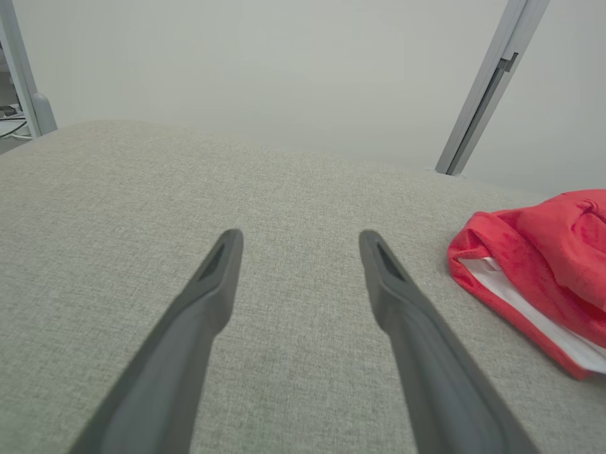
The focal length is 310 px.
How long would a straight line from the point at (565, 299) to the point at (209, 157) be?
(A) 34 cm
(B) 19 cm
(C) 6 cm
(D) 10 cm
=> A
From this vantage point, how far off is the point at (565, 299)?
(A) 30 cm
(B) 18 cm
=> B
How far is the point at (572, 137) to the point at (357, 374)?
(A) 116 cm
(B) 74 cm
(C) 183 cm
=> B
What is the Euclidean distance between the point at (362, 367) and the point at (187, 263)?
(A) 13 cm
(B) 26 cm
=> A
depth of the point at (187, 263)
(A) 14 cm
(B) 22 cm
=> B
Compute the depth of the point at (357, 374) in camera coordinates.
(A) 10 cm
(B) 17 cm
(C) 6 cm
(D) 30 cm
=> B
